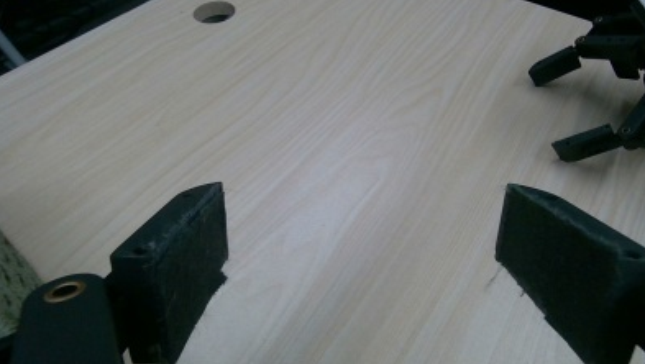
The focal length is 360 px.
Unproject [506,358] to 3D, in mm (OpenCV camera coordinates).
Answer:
(111, 107, 211)

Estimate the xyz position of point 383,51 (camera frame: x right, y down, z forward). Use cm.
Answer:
(6.6, -14.1, 38.1)

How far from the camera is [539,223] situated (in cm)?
8.0

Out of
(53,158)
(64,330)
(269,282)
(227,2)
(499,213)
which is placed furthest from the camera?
(227,2)

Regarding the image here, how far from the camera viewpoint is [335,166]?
0.962 ft

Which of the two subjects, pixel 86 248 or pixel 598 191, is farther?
pixel 598 191

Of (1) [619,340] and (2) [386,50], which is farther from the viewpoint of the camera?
(2) [386,50]

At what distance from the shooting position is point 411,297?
233 millimetres

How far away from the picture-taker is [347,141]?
0.309 meters

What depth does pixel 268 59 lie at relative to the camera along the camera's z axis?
1.223 ft

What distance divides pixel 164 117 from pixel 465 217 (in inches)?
10.70

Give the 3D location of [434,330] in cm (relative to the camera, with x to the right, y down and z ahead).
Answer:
(7.0, 9.3, 22.1)

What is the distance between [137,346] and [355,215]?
20.8cm

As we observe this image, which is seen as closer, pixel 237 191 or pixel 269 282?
pixel 269 282

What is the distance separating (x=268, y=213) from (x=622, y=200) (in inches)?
10.95

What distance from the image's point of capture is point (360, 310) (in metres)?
0.228

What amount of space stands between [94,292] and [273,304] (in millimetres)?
180

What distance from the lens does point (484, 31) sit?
0.404 m

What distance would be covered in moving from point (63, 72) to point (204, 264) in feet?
1.270

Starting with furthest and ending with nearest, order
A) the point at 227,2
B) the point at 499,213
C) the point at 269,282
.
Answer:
the point at 227,2 → the point at 499,213 → the point at 269,282

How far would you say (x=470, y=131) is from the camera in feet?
1.038

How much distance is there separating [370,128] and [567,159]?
0.166 meters

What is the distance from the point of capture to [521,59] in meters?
0.375
